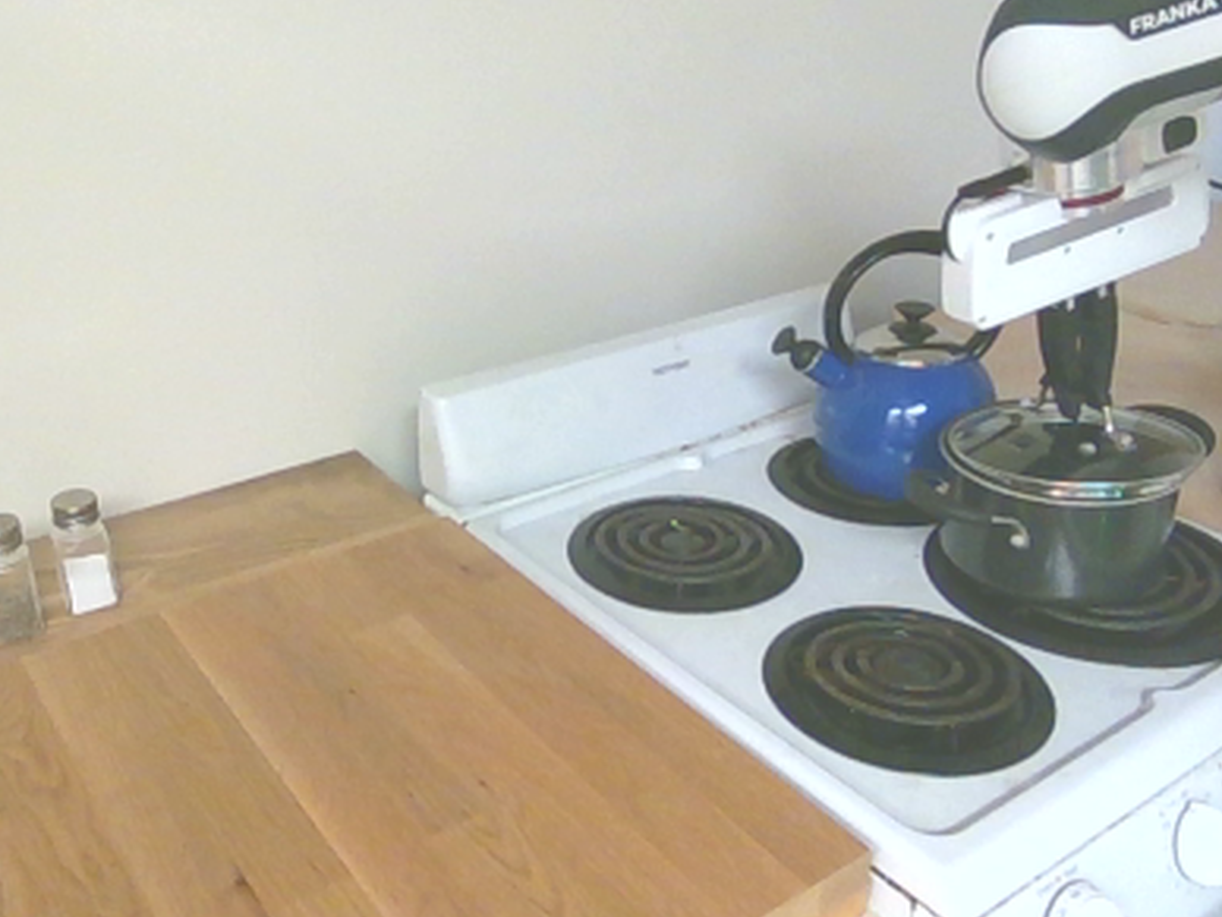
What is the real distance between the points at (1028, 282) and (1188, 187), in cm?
13.3
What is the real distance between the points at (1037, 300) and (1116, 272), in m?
0.06
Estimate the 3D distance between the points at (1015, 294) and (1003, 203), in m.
0.06
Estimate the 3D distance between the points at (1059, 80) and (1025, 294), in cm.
20.2
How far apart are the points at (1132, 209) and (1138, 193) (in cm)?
1.1
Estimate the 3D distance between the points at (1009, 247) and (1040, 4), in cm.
19.2
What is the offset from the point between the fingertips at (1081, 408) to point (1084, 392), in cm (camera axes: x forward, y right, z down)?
-1.9, -0.7, -1.1
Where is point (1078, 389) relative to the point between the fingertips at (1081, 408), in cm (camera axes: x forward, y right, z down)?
-2.1, -1.3, -1.3
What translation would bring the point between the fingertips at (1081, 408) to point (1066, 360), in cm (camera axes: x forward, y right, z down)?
-2.8, -2.5, -3.2
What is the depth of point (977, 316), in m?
0.82
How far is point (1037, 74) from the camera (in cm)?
66.8
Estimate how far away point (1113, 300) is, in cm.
86.4
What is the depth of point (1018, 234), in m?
0.81
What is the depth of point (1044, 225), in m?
0.82
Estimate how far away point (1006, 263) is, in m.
0.82
